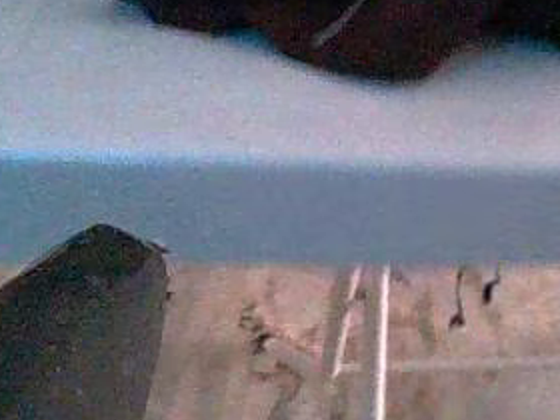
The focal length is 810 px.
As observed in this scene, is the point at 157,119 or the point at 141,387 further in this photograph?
the point at 157,119

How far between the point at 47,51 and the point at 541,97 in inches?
6.66

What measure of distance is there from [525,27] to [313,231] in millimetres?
119

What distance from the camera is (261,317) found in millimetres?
1243

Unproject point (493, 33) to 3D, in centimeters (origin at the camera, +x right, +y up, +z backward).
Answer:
(7.8, 6.5, -29.1)

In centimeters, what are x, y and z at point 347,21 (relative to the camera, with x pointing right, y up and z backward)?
(2.4, 6.6, -28.4)

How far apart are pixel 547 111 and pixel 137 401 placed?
0.185 metres

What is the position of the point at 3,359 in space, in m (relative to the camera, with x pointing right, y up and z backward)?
(-0.023, -0.012, -0.071)

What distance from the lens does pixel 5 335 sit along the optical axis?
0.074 metres

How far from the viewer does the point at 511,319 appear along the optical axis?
4.037 feet

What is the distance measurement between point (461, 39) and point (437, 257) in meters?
0.081

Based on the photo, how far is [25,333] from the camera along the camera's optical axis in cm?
7.4

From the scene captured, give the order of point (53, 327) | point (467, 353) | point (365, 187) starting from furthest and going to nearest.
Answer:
point (467, 353), point (365, 187), point (53, 327)

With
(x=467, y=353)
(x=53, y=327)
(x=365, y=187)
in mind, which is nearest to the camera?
(x=53, y=327)

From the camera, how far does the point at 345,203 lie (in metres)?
0.228

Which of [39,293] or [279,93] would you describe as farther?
[279,93]

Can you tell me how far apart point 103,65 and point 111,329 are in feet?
0.694

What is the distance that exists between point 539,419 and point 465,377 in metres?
0.118

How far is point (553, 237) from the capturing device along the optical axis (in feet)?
0.748

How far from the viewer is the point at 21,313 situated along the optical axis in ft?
0.253

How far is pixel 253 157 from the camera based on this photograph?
22.9cm

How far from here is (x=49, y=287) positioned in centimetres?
8.1

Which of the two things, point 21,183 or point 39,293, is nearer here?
point 39,293
